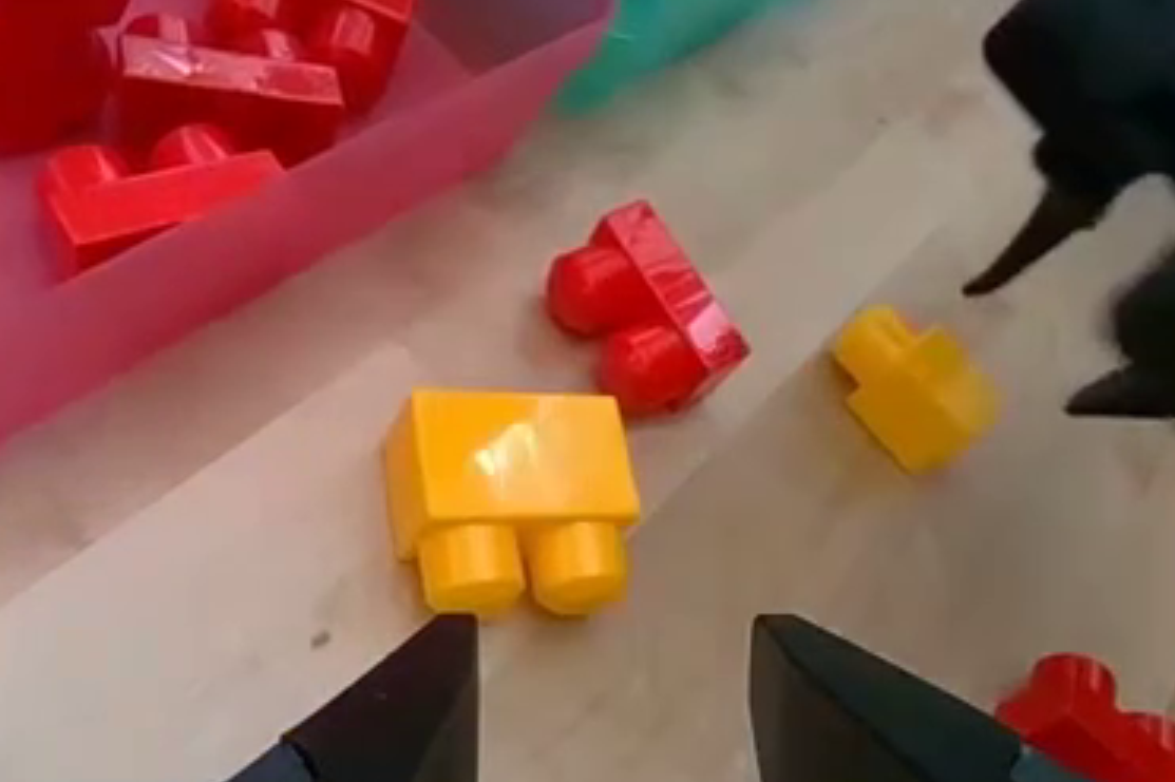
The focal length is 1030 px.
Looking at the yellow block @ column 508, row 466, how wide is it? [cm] 7.1 cm.
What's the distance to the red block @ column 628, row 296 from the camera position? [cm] 33.3 cm.
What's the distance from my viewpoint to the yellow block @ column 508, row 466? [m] 0.283 m.
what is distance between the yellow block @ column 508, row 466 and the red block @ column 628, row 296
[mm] 85 mm.
